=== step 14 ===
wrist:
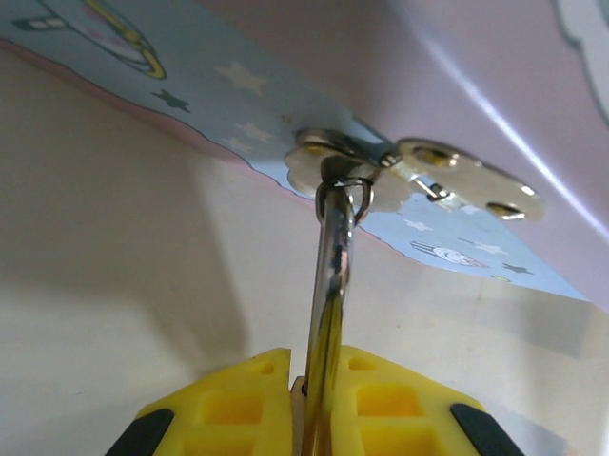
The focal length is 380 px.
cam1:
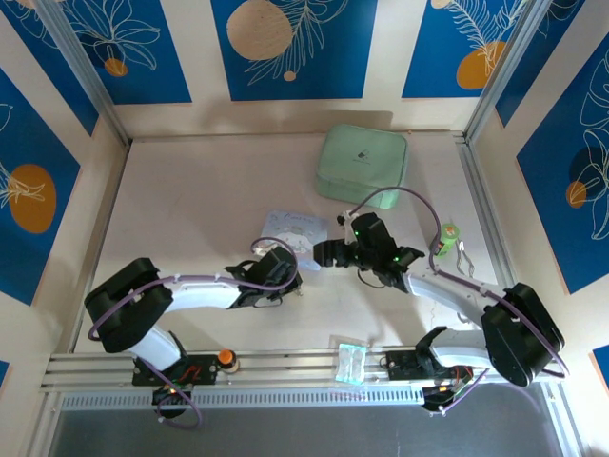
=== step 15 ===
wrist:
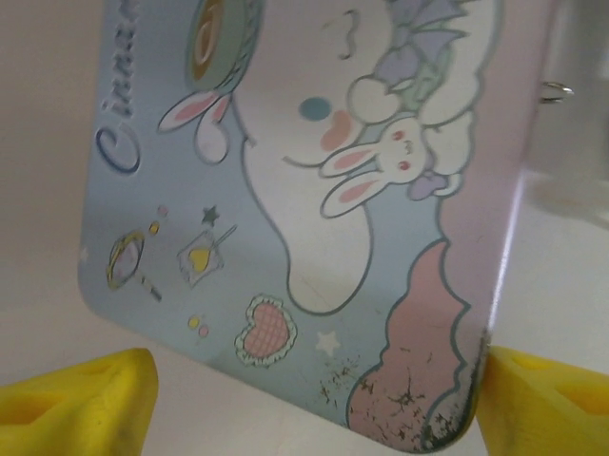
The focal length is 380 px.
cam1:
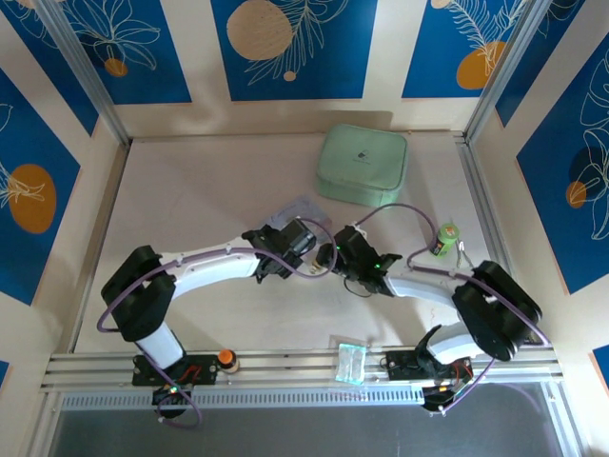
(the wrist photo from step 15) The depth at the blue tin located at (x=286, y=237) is 3.4in.
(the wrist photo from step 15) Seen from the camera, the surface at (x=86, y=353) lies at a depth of 9.7in.
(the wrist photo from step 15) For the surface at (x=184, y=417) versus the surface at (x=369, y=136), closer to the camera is the surface at (x=369, y=136).
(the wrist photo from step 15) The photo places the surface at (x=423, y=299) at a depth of 3.0in.
